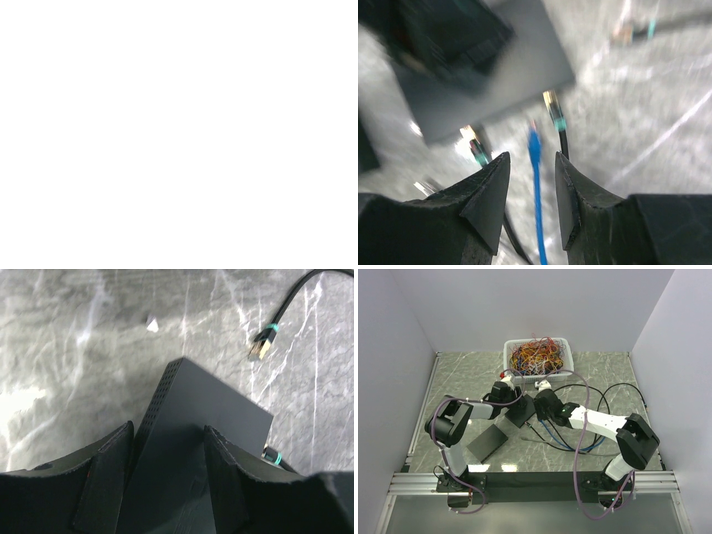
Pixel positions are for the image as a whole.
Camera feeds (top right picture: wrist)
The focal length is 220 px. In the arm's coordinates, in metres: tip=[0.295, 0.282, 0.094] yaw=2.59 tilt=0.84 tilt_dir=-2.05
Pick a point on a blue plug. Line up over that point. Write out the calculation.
Blue plug: at (534, 144)
Spot straight below the gripper: (540, 146)
Gap right in the picture ≈ -0.008 m
Gap up in the picture ≈ 0.001 m
Picture right, in the arm's axes = (cos(yaw), sin(yaw)) = (cos(2.59), sin(2.59)) = (-0.852, 0.524)
Picture up, in the arm's axes = (-sin(yaw), cos(yaw)) = (-0.524, -0.852)
Move = gap right × picture right + gap up × picture up = -0.008 × (-0.852, 0.524) + 0.001 × (-0.524, -0.852) = (0.006, -0.005) m
Target = tip + move = (0.295, 0.282) + (0.006, -0.005) = (0.301, 0.277) m
Length of the move = √(0.006² + (-0.005)²) = 0.008 m
Lined up before moving (within 0.02 m)? 0.008 < 0.02, so yes
